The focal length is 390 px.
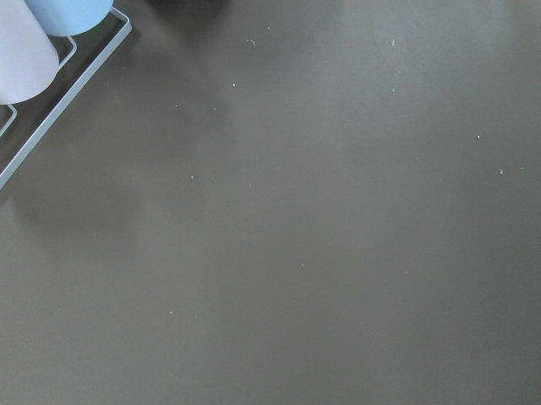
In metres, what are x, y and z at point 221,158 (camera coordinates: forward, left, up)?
(0.405, 0.051, 0.048)

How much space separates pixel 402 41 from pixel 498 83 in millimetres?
128

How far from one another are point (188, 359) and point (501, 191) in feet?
1.267

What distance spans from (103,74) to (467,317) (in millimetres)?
457

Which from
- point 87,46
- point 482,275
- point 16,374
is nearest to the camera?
point 16,374

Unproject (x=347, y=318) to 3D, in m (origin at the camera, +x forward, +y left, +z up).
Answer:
(0.399, -0.078, -0.116)

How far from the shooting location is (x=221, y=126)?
411mm

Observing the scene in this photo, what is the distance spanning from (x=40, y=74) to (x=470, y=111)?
1.447ft

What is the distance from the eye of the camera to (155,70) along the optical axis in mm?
409

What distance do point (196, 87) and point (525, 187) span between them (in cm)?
39.0

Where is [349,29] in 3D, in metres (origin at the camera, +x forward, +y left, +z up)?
(0.453, -0.091, 0.203)

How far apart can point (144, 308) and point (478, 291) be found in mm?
349

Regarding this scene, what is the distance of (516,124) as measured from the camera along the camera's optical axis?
468mm

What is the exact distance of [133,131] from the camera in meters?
0.396

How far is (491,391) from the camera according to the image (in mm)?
411

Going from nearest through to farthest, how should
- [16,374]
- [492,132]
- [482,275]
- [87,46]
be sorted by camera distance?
[16,374] < [87,46] < [482,275] < [492,132]

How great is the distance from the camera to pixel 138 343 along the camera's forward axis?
1.198 ft

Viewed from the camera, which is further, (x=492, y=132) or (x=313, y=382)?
(x=492, y=132)

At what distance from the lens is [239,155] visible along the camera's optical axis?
0.408m

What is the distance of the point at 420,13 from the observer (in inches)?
18.55

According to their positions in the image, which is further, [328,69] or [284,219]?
[328,69]

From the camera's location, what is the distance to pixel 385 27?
0.461 m

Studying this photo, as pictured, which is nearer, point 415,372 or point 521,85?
point 415,372
